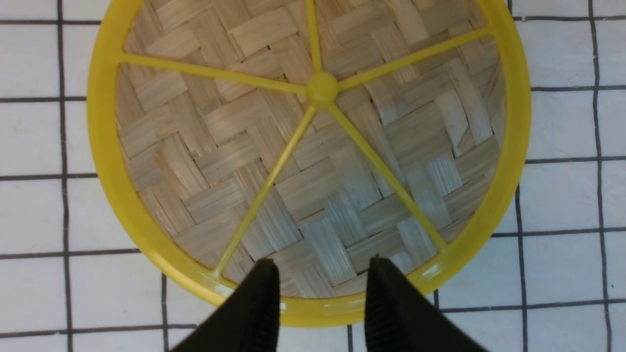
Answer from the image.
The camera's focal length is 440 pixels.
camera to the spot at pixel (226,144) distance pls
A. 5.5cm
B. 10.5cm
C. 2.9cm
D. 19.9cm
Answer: D
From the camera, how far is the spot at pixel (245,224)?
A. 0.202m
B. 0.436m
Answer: A
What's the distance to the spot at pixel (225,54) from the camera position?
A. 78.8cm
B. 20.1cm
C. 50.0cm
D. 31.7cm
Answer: B
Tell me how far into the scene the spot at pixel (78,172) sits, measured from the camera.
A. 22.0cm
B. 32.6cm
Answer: A
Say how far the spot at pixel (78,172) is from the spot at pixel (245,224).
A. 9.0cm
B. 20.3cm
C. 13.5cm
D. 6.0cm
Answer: A
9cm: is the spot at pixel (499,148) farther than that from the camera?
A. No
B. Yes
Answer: B
